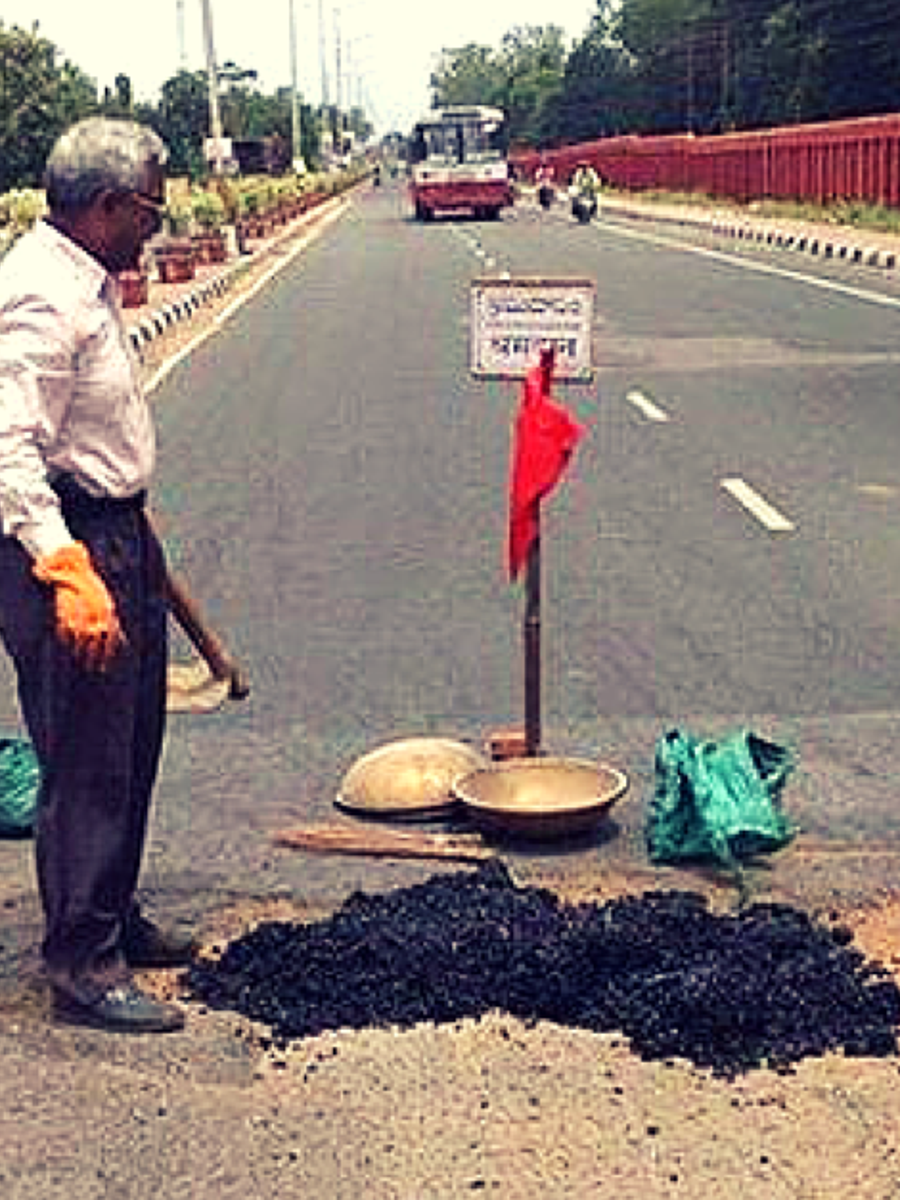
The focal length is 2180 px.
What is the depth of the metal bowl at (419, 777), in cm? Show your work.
Endpoints: (352, 761), (487, 761)
True size ~ 35.0 cm
Size in pixels = 487 - 352 = 135 px
Depth = focal length * true size / size in pixels = 2180 * 35.0 / 135 = 565.2 cm
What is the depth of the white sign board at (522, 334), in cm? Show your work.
Endpoints: (468, 328), (593, 328)
True size ~ 35.9 cm
Size in pixels = 593 - 468 = 125 px
Depth = focal length * true size / size in pixels = 2180 * 35.9 / 125 = 626.1 cm
